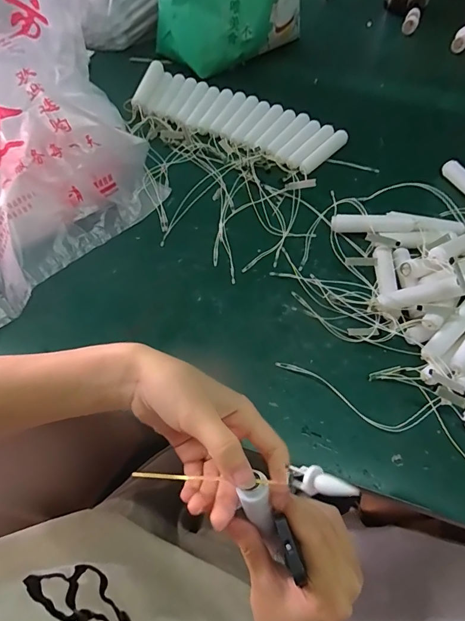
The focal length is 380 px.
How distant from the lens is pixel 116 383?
0.885 feet

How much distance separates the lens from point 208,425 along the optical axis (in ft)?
0.735

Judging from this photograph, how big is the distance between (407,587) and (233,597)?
339 mm

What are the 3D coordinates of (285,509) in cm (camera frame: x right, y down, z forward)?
(3.2, 12.0, 21.9)

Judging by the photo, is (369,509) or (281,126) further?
(369,509)

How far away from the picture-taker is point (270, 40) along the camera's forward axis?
64.2 centimetres

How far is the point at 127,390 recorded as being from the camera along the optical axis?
0.883 feet

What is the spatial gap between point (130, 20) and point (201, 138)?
272 mm

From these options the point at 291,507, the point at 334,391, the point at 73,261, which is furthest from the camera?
the point at 73,261

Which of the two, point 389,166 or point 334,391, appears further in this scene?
point 389,166

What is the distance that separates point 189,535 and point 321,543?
1.288 feet

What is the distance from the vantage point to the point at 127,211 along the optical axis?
0.470m

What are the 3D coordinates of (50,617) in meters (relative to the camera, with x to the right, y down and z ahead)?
(-0.128, 0.216, 0.246)

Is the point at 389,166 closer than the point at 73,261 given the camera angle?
No

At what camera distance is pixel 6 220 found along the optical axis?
0.391 metres

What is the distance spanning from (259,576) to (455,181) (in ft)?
1.643

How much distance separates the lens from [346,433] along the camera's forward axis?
0.332 meters

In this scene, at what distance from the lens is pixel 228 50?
0.618 m

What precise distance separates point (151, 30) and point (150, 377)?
2.229 ft

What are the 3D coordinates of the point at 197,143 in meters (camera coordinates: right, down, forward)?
(-0.048, -0.218, 0.542)

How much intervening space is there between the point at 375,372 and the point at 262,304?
0.131 metres

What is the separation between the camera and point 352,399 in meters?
0.348

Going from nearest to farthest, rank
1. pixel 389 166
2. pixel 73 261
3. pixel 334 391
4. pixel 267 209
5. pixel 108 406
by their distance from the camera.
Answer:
1. pixel 108 406
2. pixel 334 391
3. pixel 73 261
4. pixel 267 209
5. pixel 389 166
